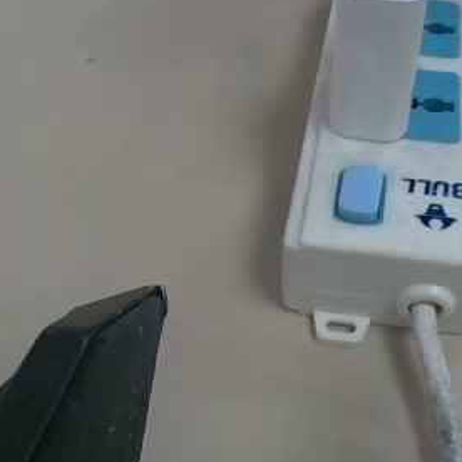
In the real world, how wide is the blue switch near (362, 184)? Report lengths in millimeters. About 12 millimeters.
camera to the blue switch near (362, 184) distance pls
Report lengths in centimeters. Estimated at 17.3 centimeters.
